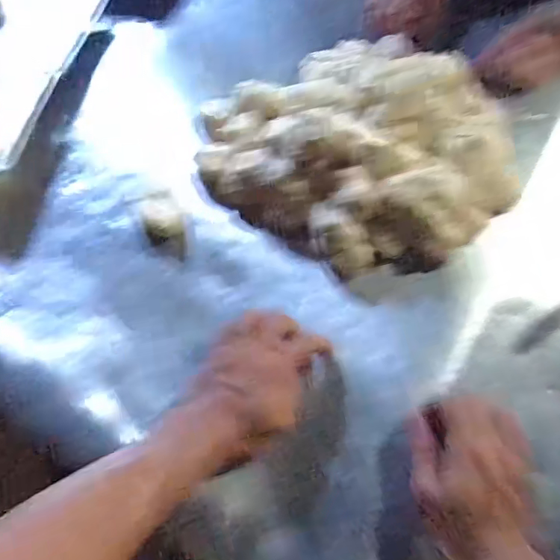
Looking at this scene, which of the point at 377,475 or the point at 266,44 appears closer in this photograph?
the point at 377,475

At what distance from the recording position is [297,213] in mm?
545

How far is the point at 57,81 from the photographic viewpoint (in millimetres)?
561

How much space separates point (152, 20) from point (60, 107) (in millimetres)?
205

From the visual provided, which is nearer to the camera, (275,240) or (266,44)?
(275,240)

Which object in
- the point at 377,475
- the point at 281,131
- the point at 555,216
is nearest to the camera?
the point at 377,475

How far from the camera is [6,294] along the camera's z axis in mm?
519

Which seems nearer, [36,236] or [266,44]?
[36,236]

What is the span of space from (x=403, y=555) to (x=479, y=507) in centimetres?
7.7

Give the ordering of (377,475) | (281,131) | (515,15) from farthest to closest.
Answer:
(515,15), (281,131), (377,475)

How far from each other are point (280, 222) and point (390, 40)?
0.299m

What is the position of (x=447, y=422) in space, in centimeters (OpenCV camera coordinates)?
(14.0, 11.8, 44.3)

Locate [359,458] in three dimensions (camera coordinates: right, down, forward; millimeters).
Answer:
(72, 162, 481)

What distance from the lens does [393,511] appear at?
0.453m

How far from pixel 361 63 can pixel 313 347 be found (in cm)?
34.2

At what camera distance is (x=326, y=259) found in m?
0.551

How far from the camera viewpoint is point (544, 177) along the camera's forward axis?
1.126 metres

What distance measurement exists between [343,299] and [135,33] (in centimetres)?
45.7

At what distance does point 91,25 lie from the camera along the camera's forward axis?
0.601 meters

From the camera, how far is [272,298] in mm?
564

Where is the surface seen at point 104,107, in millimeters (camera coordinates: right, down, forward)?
(-219, -216, 612)

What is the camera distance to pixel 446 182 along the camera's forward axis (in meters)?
0.517

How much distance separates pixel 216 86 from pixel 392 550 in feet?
1.800
